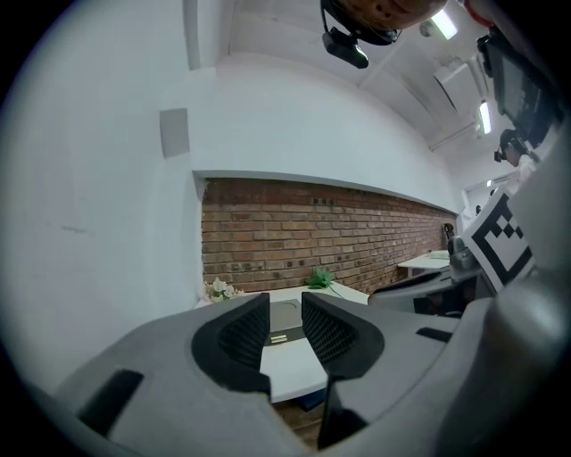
depth margin pixel (365, 237) over pixel (177, 177): 0.495 meters
straight-line distance pixel (162, 221) to pixel (228, 154): 0.468 meters
camera range to pixel (162, 221): 0.465 meters
pixel (219, 295) vs pixel (228, 154) nearer camera: Pixel (219, 295)
depth at pixel (309, 148): 0.785 meters
distance from camera to pixel (318, 153): 0.799 meters
